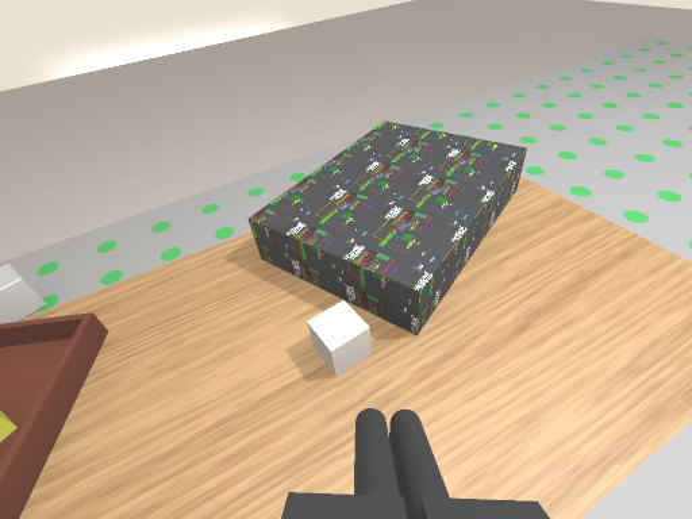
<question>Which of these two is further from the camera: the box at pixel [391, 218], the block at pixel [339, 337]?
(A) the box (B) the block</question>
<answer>(A)</answer>
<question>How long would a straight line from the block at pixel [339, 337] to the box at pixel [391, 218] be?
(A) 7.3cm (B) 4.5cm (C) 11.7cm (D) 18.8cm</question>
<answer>(C)</answer>
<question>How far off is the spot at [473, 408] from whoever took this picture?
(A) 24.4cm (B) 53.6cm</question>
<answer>(A)</answer>
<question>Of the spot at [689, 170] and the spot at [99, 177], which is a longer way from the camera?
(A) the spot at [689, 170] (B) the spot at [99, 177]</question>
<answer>(B)</answer>
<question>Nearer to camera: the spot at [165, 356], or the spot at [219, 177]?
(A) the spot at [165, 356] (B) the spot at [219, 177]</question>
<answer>(A)</answer>
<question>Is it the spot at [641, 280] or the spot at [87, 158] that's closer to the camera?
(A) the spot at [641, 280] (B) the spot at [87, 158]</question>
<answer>(A)</answer>
